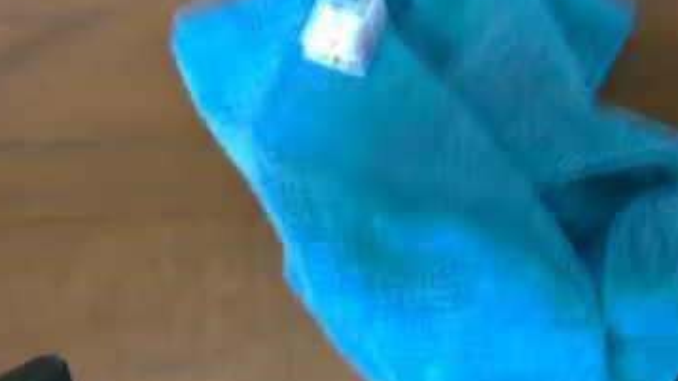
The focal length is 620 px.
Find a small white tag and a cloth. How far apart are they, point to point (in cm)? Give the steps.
Small white tag: at (341, 29), depth: about 20.1 cm
Cloth: at (487, 190), depth: about 17.8 cm
Difference in the image plane: about 6.8 cm
Depth difference = 20.1 - 17.8 = 2.3 cm
Distance = sqrt(difference in the image plane^2 + depth difference^2) = sqrt(6.8^2 + 2.3^2) = 7.2 cm
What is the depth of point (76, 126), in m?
0.249
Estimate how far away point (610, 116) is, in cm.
18.6
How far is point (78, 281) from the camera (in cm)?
23.4
